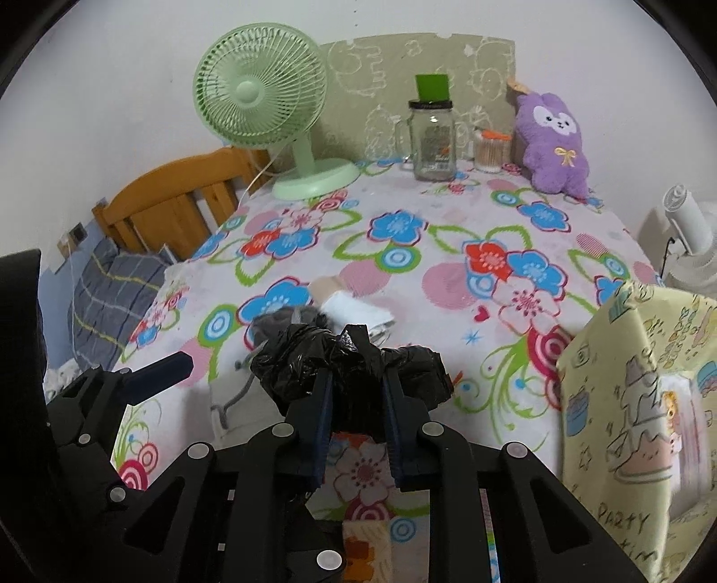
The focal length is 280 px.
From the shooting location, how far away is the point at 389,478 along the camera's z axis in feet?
0.48

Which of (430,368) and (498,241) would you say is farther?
(498,241)

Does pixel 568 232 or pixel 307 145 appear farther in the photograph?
pixel 307 145

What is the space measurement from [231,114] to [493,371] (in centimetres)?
45.0

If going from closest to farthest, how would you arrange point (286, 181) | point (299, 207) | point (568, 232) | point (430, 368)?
point (430, 368)
point (568, 232)
point (299, 207)
point (286, 181)

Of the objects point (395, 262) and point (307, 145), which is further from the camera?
point (307, 145)

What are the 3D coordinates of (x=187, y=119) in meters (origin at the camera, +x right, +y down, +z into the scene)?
(-0.443, -0.493, 0.499)

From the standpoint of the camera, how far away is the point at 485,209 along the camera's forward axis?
13.32 inches

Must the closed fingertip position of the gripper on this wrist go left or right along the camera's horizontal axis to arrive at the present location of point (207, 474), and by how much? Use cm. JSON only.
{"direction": "left", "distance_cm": 4.1}

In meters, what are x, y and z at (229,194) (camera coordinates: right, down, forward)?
(-0.342, -0.303, 0.644)

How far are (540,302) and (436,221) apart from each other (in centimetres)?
17.0

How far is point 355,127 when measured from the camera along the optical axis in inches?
19.51

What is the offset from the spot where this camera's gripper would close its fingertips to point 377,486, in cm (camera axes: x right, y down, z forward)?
(1.2, 7.5, 1.6)

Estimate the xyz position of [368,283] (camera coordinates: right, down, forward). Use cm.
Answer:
(1.2, -2.3, 27.0)

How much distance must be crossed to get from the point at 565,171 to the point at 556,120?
0.331ft

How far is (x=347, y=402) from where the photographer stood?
11.7cm

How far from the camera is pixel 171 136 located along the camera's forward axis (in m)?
0.53

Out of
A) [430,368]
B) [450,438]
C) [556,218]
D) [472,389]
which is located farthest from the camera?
[556,218]

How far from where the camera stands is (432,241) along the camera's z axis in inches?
11.85

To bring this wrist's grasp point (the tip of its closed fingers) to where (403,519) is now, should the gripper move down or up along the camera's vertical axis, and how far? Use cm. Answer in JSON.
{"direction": "down", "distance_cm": 9.1}

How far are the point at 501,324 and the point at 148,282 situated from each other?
3.047ft

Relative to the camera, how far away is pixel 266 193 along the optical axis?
1.682 feet

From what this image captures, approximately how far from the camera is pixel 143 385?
0.12 m

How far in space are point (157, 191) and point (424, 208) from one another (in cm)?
81.6

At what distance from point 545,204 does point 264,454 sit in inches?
18.24

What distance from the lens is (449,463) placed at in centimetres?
6.2

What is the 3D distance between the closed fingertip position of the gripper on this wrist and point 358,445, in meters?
0.07
